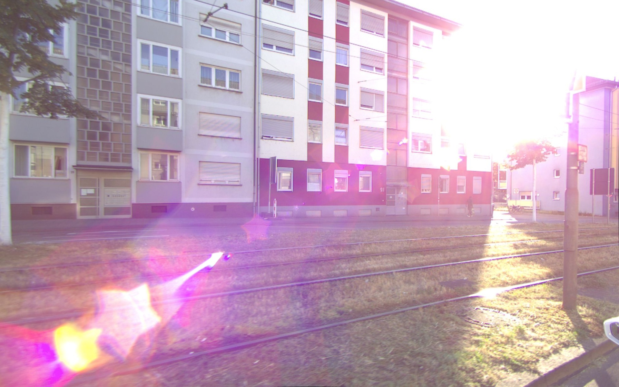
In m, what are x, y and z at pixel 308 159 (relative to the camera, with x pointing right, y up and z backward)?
(-0.24, 2.40, -21.77)

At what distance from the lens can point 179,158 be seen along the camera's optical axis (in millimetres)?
17963

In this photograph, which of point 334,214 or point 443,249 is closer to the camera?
point 443,249

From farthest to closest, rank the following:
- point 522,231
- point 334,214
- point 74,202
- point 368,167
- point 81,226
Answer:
point 368,167 > point 334,214 > point 74,202 > point 81,226 > point 522,231

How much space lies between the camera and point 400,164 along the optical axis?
26315 millimetres

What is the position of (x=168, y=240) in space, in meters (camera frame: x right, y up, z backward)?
(-3.97, -1.18, -8.78)

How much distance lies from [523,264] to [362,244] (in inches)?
141

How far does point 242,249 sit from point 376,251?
3.18 m

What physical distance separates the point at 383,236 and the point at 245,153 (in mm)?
12284

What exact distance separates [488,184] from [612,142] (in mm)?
19973

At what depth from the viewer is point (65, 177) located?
15.5m

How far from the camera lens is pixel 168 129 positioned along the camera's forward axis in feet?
56.8

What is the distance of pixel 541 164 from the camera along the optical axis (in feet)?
142

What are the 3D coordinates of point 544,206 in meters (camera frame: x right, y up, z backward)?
(31.46, -1.37, -43.00)

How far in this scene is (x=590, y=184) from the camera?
20497 mm

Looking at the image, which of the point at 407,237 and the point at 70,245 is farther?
the point at 407,237

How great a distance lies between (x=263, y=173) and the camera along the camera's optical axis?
2040 cm

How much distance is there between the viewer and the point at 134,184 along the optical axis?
55.4ft

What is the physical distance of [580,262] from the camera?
263 inches

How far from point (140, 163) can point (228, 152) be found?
4.92 metres

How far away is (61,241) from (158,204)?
9.60 m

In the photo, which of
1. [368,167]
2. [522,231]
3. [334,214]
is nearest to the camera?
[522,231]

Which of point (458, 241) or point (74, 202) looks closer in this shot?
point (458, 241)
